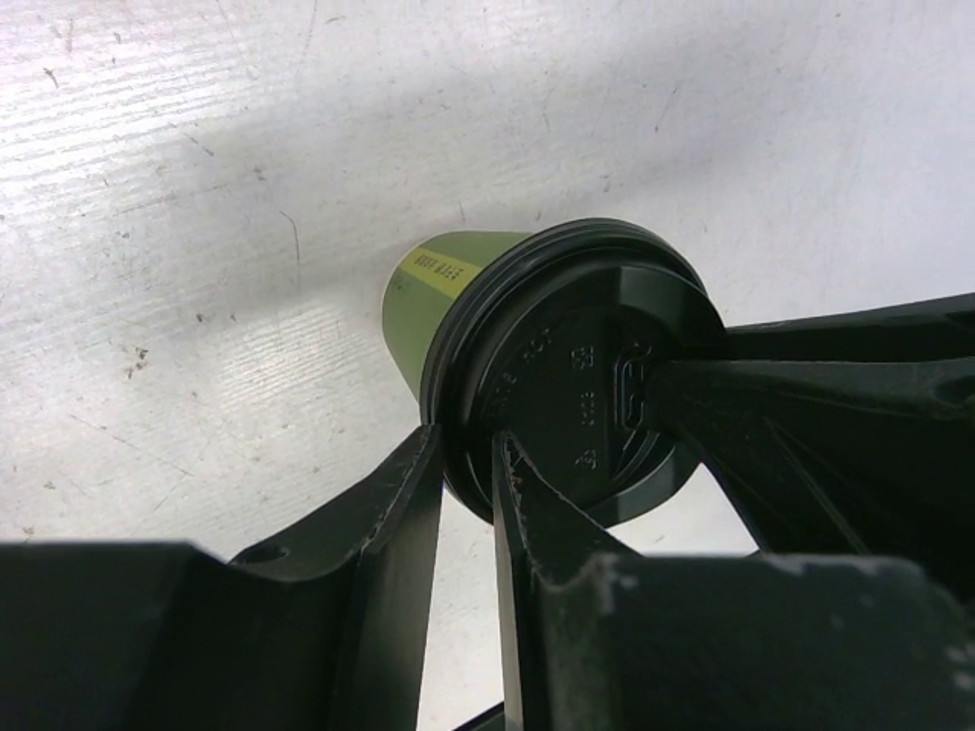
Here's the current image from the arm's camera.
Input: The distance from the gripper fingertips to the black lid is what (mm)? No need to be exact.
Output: about 29 mm
